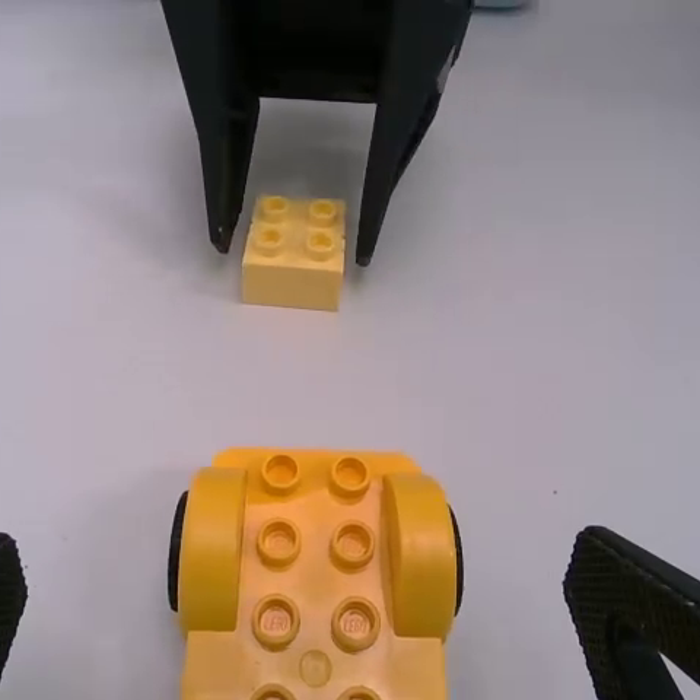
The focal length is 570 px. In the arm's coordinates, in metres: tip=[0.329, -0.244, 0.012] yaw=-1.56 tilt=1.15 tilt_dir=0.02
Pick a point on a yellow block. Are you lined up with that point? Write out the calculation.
Yellow block: at (344, 528)
Where the gripper would land, going straight down: (299, 608)
Offset right in the image ~ 0.010 m
Offset up in the image ~ 0.016 m
Image right, in the arm's axes = (cos(yaw), sin(yaw)) = (cos(-1.56), sin(-1.56)) = (0.011, -1.000)
Image up, in the arm's axes = (-sin(yaw), cos(yaw)) = (1.000, 0.011)
Move = offset right * image right + offset up * image up = 0.010 * (0.011, -1.000) + 0.016 * (1.000, 0.011) = (0.016, -0.010) m
Goal = tip + move = (0.329, -0.244) + (0.016, -0.010) = (0.345, -0.254) m
Length of the move = sqrt(0.016**2 + (-0.010)**2) = 0.019 m
Lined up (within 0.02 m)? 0.019 < 0.02, so yes
